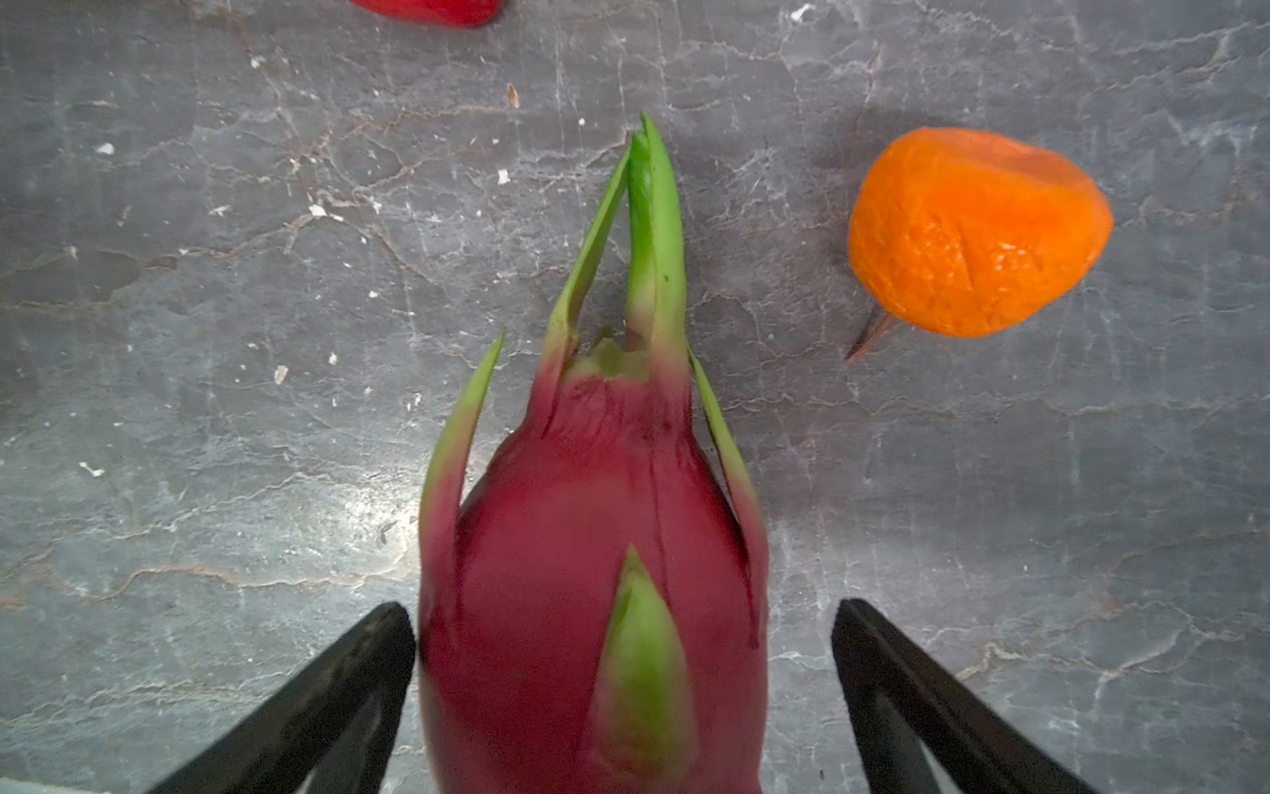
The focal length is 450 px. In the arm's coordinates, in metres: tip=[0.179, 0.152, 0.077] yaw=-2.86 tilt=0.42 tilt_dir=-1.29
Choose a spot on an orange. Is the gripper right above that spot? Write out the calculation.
Orange: pixel (975, 233)
Going straight down, the gripper lands at: (619, 518)
Gap right in the picture ≈ 0.087 m
Gap up in the picture ≈ 0.083 m
Picture right, in the arm's axes = (cos(yaw), sin(yaw)) = (cos(-2.86), sin(-2.86)) = (-0.961, -0.278)
Picture up, in the arm's axes = (-sin(yaw), cos(yaw)) = (0.278, -0.961)
Move = gap right · picture right + gap up · picture up = 0.087 · (-0.961, -0.278) + 0.083 · (0.278, -0.961) = (-0.061, -0.104) m
Goal = tip + move = (0.179, 0.152) + (-0.061, -0.104) = (0.118, 0.048) m
Length of the move = √((-0.061)² + (-0.104)²) = 0.121 m
Lined up (within 0.02 m)? 0.121 ≥ 0.02, so no
